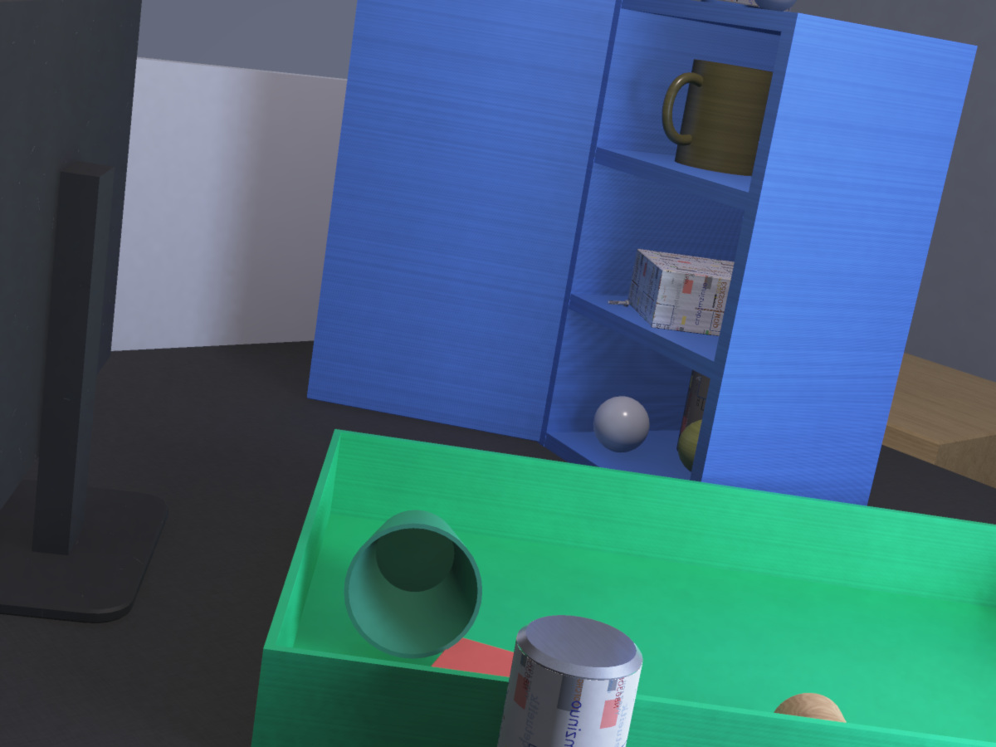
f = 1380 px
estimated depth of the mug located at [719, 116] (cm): 128.1
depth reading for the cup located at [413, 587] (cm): 99.1
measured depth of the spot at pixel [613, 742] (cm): 70.0
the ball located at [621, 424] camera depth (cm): 136.7
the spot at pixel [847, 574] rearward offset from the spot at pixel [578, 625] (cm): 44.1
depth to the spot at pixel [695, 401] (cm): 139.2
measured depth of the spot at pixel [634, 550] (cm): 116.1
